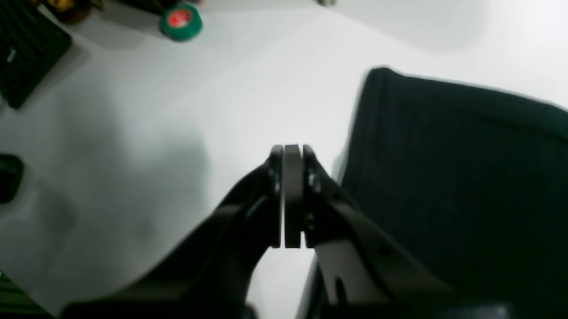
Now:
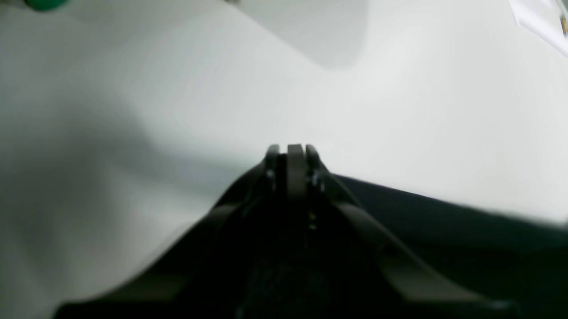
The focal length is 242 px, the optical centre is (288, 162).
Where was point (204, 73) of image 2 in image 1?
[311, 75]
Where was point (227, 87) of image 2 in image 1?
[331, 86]
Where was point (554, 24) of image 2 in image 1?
out of view
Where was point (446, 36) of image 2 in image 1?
out of view
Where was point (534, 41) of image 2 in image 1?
out of view
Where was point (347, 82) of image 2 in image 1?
[470, 68]
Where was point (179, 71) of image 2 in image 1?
[289, 75]
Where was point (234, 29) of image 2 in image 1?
[340, 30]
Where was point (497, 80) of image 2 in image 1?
out of view
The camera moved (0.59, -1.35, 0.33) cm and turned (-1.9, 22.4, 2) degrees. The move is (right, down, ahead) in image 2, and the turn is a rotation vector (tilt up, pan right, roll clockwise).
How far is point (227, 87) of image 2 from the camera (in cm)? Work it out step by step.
Same point in image 1: (331, 86)
Lens distortion: small
With the camera's turn undone = (331, 86) rotated by (1.9, -22.4, -2) degrees = (232, 76)
Parallax in y = 76 - 87 = -11 px
Pixels from centre = 76 - 162 = -86 px
Depth = (focal length · move down - pixels from centre · move ahead) / parallax = (242 · (-1.35) - (-86) · 0.33) / (-11) = (-326.7 - (-28.38)) / (-11) = -298.32 / (-11) = 27.1 cm
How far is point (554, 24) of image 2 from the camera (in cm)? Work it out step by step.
Same point in image 1: out of view, so can't triangulate
Estimated depth ≈ 41.1 cm
